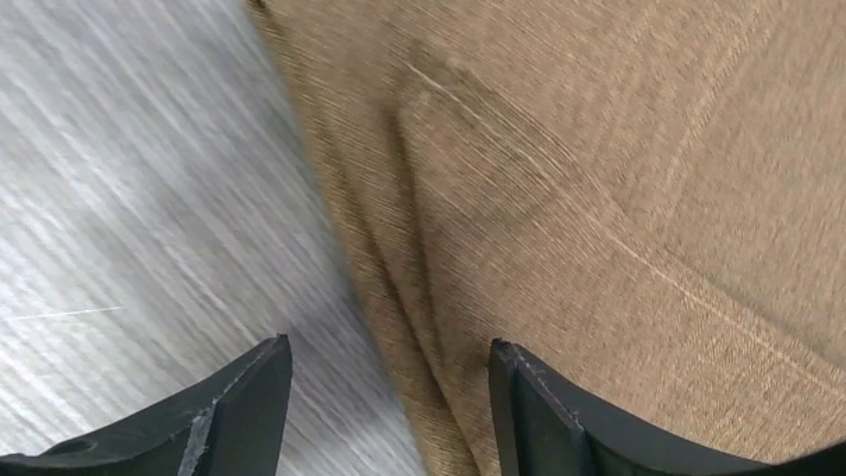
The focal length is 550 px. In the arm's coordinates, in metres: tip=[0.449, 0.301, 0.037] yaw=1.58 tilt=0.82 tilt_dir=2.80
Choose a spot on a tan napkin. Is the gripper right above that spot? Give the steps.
Tan napkin: pixel (623, 166)
Spot straight below the gripper: (382, 351)
Error right in the picture ≈ 0.080 m
Error up in the picture ≈ 0.054 m
Picture right, in the arm's axes = (cos(yaw), sin(yaw)) = (cos(1.58), sin(1.58)) = (-0.009, 1.000)
Picture up, in the arm's axes = (-sin(yaw), cos(yaw)) = (-1.000, -0.009)
Move = error right × picture right + error up × picture up = 0.080 × (-0.009, 1.000) + 0.054 × (-1.000, -0.009) = (-0.055, 0.080) m
Target = tip + move = (0.449, 0.301) + (-0.055, 0.080) = (0.394, 0.381) m
Length of the move = √((-0.055)² + 0.080²) = 0.097 m
Lined up (within 0.02 m)? 0.097 ≥ 0.02, so no
